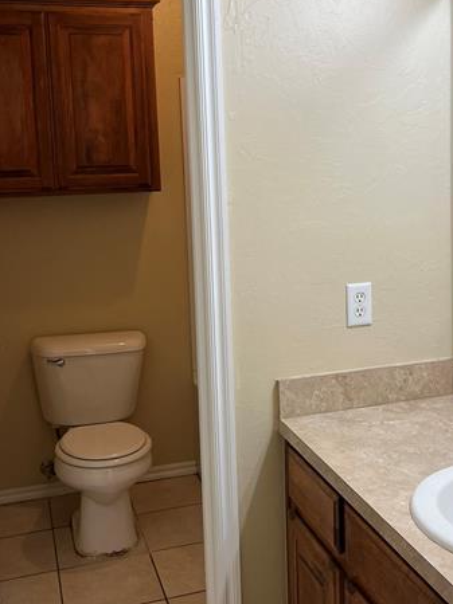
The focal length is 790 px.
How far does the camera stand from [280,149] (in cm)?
209

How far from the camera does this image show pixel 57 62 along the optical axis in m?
3.21

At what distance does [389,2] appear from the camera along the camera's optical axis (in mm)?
2089

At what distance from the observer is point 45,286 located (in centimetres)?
353

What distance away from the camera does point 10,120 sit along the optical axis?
3209 mm

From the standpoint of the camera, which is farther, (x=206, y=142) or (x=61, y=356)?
(x=61, y=356)

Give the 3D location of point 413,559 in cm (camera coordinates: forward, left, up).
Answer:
(150, -35, -48)

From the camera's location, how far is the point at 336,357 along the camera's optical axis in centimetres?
224

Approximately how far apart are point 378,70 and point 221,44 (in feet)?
1.48

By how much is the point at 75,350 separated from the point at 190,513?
868 millimetres

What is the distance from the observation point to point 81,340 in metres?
3.47

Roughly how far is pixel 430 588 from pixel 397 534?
0.13 m

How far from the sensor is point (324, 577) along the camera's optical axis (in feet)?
6.64

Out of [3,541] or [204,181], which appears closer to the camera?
[204,181]

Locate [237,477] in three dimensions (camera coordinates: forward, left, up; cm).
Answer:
(223, -3, -48)

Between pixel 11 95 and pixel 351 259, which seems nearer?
pixel 351 259

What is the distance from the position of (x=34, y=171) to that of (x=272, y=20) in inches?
61.8

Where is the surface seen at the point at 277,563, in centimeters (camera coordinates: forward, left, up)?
(233, -15, -74)

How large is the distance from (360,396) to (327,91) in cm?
86

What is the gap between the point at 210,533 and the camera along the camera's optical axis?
2293mm

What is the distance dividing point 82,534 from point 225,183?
1804mm
